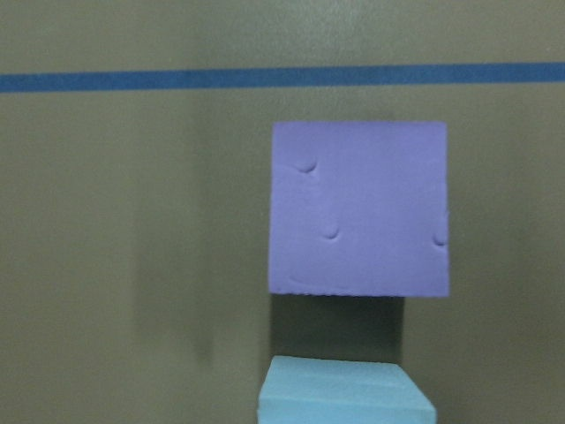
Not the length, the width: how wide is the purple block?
approximately 6.0 cm

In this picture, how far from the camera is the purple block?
approximately 14.1 cm

